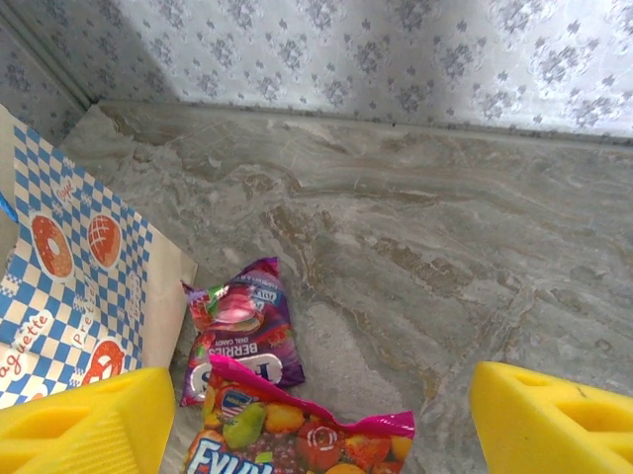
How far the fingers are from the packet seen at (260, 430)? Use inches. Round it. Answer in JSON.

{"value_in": 12}

